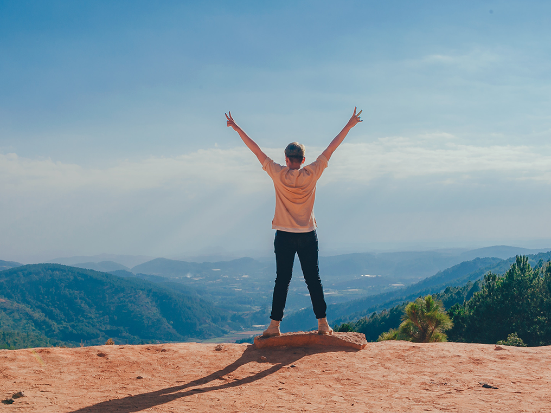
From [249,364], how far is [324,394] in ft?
5.34

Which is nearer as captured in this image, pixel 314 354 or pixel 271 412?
pixel 271 412

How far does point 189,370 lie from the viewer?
239 inches

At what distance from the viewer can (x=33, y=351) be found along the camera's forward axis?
21.9ft

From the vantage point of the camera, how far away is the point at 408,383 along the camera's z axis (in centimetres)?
546

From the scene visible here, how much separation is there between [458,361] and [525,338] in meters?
31.4

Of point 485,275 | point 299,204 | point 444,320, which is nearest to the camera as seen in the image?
point 299,204

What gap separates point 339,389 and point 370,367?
3.83ft

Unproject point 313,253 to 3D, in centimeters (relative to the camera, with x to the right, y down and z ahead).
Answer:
(58, 73, 664)

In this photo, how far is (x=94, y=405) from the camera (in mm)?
4513

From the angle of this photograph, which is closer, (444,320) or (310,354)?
(310,354)

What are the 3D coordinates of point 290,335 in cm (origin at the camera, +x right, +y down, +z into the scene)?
(25, 214, 710)

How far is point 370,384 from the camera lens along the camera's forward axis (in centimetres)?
541

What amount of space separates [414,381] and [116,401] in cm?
364

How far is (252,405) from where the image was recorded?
4507 mm

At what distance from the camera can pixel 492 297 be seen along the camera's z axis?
34.7m

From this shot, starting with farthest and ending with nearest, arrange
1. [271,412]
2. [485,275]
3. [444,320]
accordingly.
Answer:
1. [485,275]
2. [444,320]
3. [271,412]

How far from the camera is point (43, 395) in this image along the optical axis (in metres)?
4.84

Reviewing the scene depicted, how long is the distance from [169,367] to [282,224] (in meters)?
2.71

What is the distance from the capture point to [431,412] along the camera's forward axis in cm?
430

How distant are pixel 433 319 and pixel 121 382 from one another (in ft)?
50.8

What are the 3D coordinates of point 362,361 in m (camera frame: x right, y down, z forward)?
(1.29, 2.32, 6.44)

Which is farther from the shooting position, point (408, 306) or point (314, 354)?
point (408, 306)
